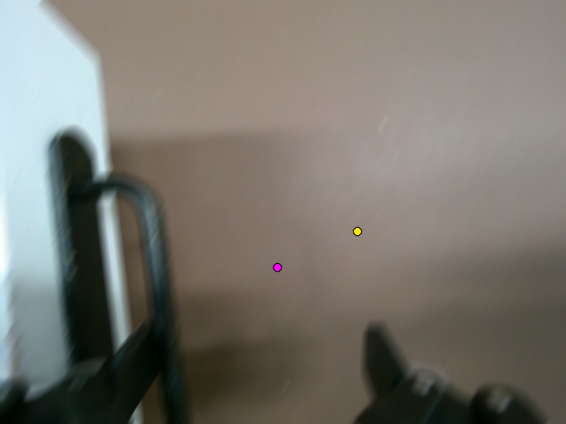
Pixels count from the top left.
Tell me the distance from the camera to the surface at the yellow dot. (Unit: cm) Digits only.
29.1
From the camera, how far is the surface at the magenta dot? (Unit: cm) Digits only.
28.8
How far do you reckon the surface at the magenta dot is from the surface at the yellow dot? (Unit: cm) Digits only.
7.4
